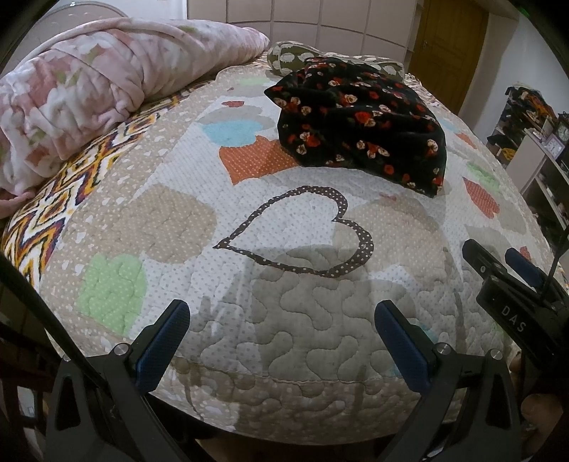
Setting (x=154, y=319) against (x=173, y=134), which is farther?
(x=173, y=134)

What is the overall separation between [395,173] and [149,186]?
295 millimetres

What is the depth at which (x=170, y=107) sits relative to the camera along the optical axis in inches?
15.37

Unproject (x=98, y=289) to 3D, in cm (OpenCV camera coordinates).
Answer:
(-16.2, 4.5, 13.8)

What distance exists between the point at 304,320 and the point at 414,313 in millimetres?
94

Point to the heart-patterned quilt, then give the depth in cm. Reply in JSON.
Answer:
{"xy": [292, 277], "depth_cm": 16.6}

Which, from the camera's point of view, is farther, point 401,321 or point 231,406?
point 231,406

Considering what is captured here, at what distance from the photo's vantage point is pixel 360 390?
0.394ft

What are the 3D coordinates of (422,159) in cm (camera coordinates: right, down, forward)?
(16.1, -9.0, 20.3)

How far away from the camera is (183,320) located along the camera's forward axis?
0.103 meters

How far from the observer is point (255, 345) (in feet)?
0.439

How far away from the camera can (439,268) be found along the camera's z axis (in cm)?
17.4

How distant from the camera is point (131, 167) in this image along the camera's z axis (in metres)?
0.245

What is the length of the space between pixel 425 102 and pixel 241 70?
704 mm

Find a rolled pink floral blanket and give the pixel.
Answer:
(82, 96)

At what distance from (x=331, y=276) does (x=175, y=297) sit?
123mm

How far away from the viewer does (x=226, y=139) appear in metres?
0.284

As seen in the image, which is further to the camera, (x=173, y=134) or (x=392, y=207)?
(x=173, y=134)

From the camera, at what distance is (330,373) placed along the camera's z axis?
0.126 m
